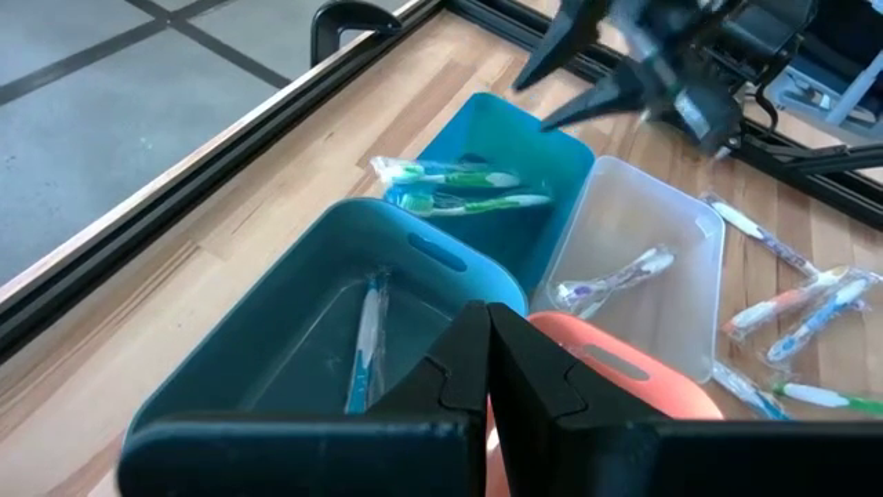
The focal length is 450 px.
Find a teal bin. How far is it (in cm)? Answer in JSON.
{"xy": [268, 365], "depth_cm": 29.0}
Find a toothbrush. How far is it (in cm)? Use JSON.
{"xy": [817, 395], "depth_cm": 38.5}
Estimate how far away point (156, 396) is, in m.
0.204
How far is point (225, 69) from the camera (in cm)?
167.5
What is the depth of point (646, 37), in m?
0.271
